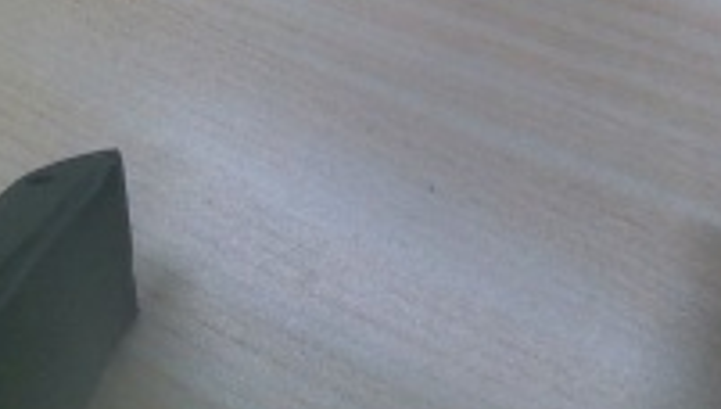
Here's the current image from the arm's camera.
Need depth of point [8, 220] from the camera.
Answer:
~7.3 centimeters
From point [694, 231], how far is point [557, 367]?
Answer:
~2.8 centimeters
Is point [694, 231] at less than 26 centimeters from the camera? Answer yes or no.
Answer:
yes
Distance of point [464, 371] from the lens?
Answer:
~9.9 centimeters
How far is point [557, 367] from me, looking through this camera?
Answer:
~9.9 centimeters
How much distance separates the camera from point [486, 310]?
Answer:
~10.2 centimeters
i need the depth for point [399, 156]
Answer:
~11.2 centimeters
